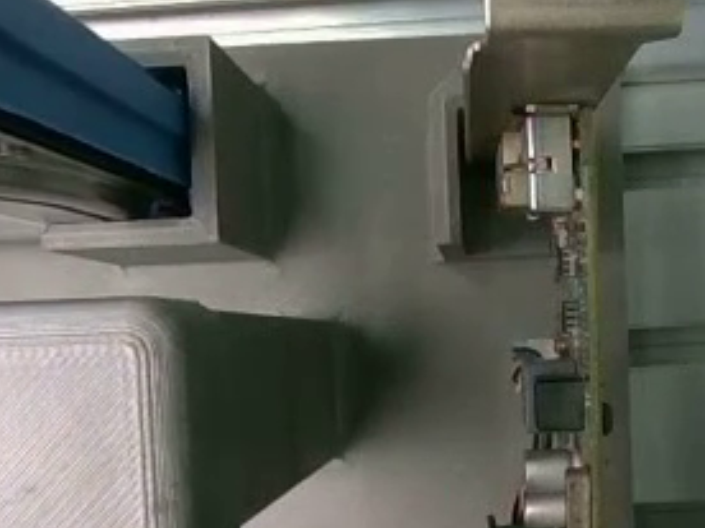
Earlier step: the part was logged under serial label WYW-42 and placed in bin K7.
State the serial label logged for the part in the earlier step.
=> WYW-42
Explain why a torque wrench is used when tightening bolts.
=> It lets you tighten a bolt to a set torque, so it is neither too loose nor overtightened.
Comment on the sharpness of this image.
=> Somewhat soft and blurry
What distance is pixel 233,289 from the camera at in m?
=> about 0.229 m
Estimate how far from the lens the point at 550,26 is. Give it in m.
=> about 0.118 m
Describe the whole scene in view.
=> A grey surface holds several grey blocky fixtures, one of them with a blue object sitting in its slot. On the right, a circuit board is seen nearly edge-on with its components facing left, and a metal piece is at its top. A large grey block with a ridged top fills the lower left.
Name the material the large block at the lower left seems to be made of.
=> Grey 3D-printed plastic
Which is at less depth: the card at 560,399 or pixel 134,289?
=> the card at 560,399
